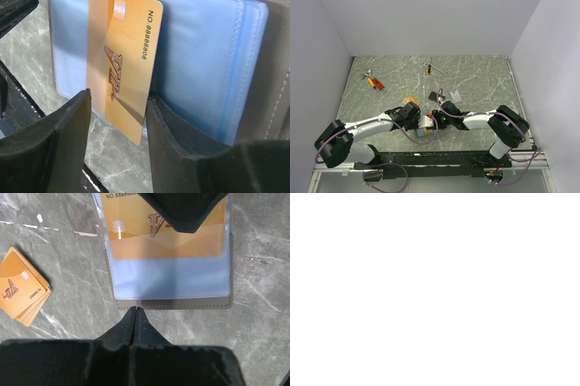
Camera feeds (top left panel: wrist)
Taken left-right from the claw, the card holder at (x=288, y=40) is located 0.066 metres right.
